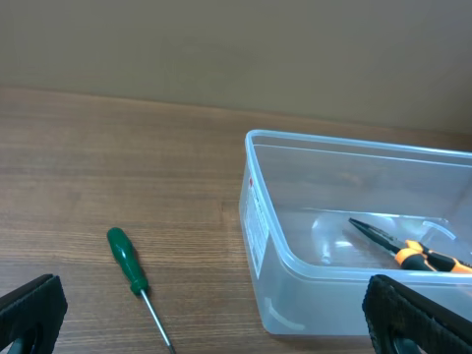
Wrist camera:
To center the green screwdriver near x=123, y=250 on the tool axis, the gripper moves 3.3 in left and 4.4 in down.
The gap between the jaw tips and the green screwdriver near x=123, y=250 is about 8.3 in.
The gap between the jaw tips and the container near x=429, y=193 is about 16.0 in.
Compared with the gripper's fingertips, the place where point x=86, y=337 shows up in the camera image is lower.
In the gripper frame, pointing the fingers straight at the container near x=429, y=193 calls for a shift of 10.5 in right and 4.8 in down.
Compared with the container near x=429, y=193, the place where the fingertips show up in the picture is lower.
